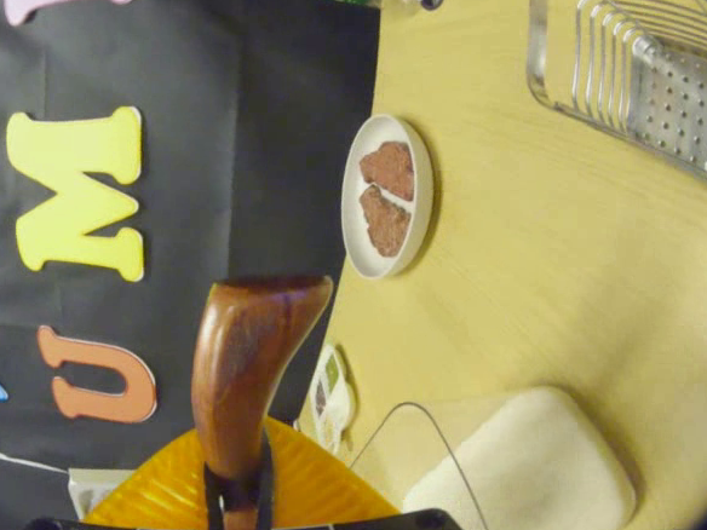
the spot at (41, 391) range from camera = 69.6 cm
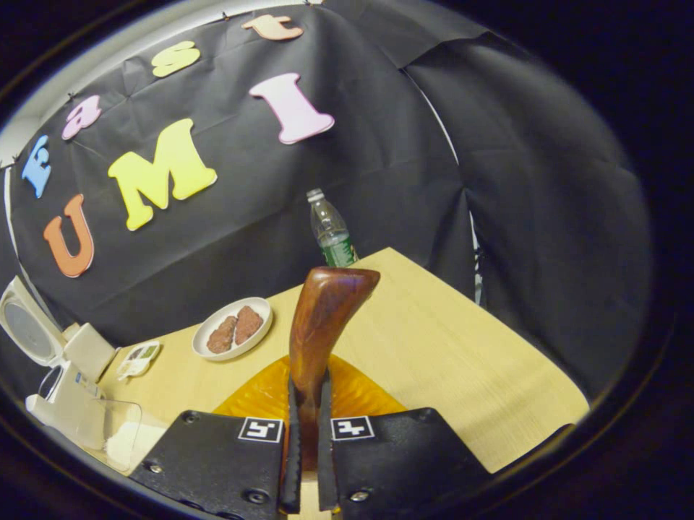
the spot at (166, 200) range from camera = 51.4 cm
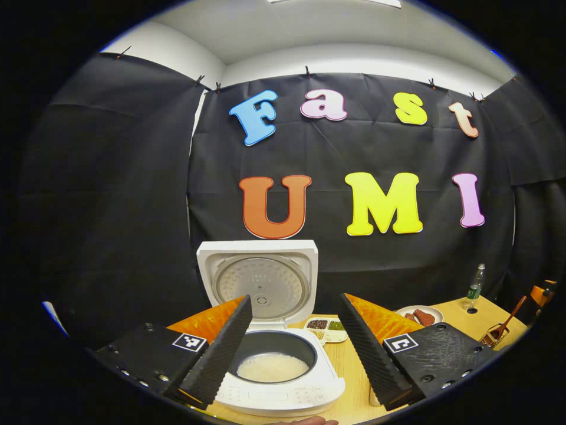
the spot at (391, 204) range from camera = 70.6 cm
